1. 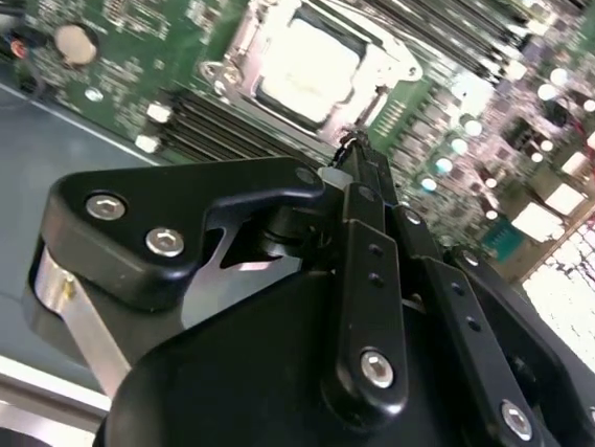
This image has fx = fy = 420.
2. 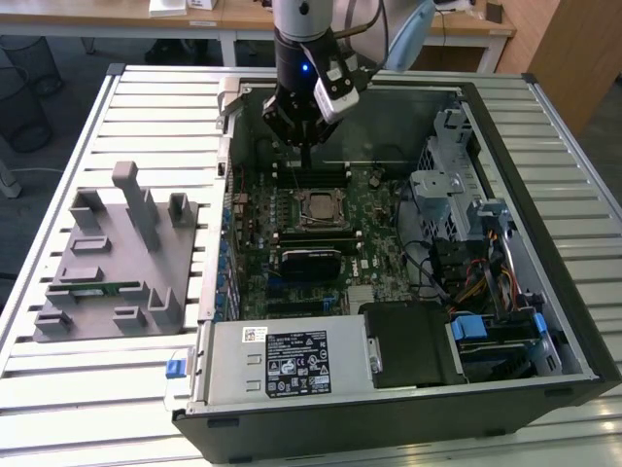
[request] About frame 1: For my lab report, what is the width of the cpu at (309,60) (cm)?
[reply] Approx. 4.7 centimeters
